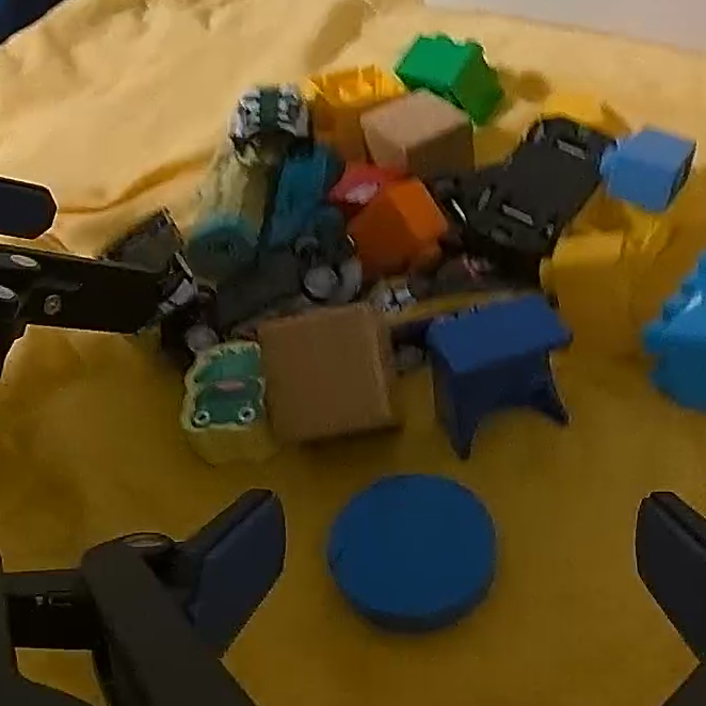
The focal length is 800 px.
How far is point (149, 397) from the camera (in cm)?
21.8
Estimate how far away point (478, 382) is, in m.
0.187
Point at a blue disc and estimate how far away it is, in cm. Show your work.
Pixel: (411, 554)
Edges: (327, 553), (495, 553)
Span in pixels = 495 − 327 = 168 px
True span ≈ 3.8 cm
Distance from the camera = focal length × true span / span in pixels = 800 × 3.8 / 168 = 18.1 cm
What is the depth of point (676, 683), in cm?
15.3
